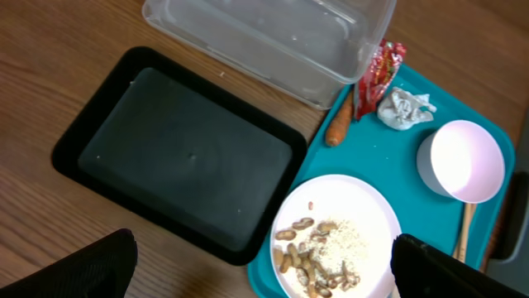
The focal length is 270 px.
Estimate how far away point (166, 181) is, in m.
0.356
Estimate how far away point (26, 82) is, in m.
0.353
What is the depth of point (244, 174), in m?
0.373
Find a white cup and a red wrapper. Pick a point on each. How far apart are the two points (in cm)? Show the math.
White cup: pixel (459, 156), depth ≈ 41.5 cm
Red wrapper: pixel (372, 86), depth ≈ 40.2 cm
Gap in the image plane ≈ 17.8 cm
Depth gap = 41.5 − 40.2 = 1.3 cm
Total distance = √(gap in the image plane² + depth gap²) = √(17.8² + 1.3²) = 17.8 cm
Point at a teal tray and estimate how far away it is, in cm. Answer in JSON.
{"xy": [374, 156], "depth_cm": 40.9}
